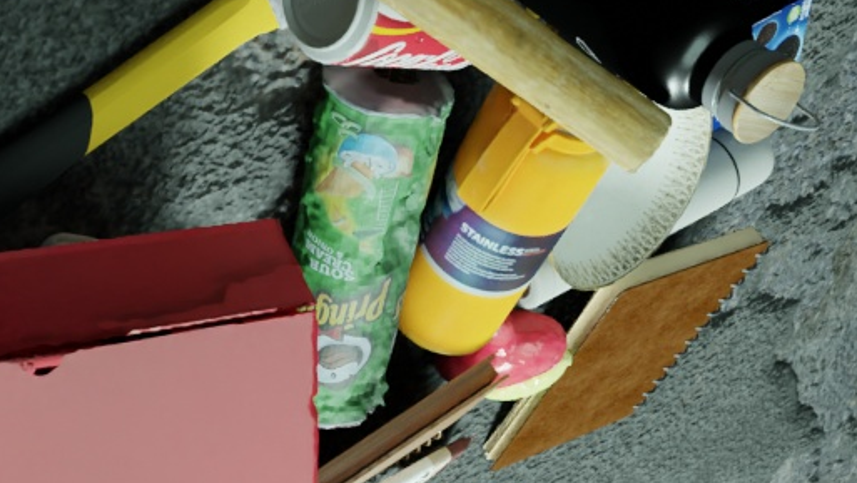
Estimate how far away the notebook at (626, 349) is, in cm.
113.4
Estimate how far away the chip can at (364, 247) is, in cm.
85.5
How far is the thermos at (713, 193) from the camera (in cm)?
104.1
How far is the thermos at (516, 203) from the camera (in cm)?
85.4
